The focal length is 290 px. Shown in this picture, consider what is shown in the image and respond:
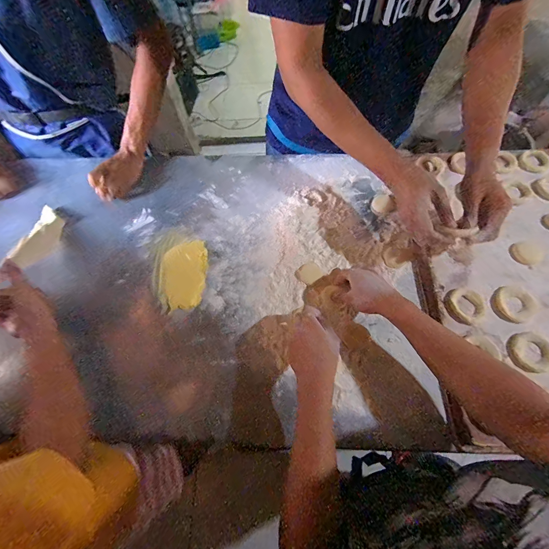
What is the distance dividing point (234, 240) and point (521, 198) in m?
0.629

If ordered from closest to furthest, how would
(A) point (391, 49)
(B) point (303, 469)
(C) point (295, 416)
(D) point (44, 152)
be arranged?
(B) point (303, 469) < (C) point (295, 416) < (A) point (391, 49) < (D) point (44, 152)

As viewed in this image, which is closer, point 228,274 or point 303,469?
point 303,469

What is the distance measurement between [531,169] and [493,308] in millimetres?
380

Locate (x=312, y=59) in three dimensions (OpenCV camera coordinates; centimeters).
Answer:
(6.6, -38.2, 51.9)

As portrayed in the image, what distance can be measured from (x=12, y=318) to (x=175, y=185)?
16.49 inches

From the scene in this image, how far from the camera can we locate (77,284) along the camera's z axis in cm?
59.3

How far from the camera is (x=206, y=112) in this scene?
2.239 metres

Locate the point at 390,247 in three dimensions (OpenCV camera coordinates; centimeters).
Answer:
(24.5, -5.7, 62.1)

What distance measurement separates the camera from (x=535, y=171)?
667 mm

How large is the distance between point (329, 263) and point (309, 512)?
1.344 feet

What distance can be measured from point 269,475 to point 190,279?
1.233 ft

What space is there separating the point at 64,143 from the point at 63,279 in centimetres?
37.5

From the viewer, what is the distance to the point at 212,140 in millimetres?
1968

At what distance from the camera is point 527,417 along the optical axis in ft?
1.221

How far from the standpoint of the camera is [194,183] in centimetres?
70.5

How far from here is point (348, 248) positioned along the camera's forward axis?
0.629 meters

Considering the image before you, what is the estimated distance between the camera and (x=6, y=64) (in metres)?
0.579

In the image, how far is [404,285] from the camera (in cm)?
58.7

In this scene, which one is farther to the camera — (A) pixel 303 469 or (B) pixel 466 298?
(B) pixel 466 298

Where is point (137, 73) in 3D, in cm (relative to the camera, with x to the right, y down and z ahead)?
(-29.7, -43.6, 63.4)

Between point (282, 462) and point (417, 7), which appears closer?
point (282, 462)

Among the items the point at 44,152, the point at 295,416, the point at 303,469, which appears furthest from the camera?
the point at 44,152
